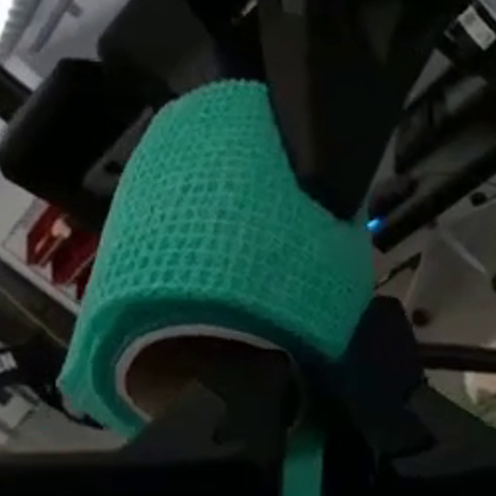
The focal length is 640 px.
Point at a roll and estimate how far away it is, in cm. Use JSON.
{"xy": [233, 268], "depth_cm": 8.8}
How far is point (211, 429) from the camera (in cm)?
6.2
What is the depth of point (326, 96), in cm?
10.1
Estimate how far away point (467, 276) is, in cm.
232.8
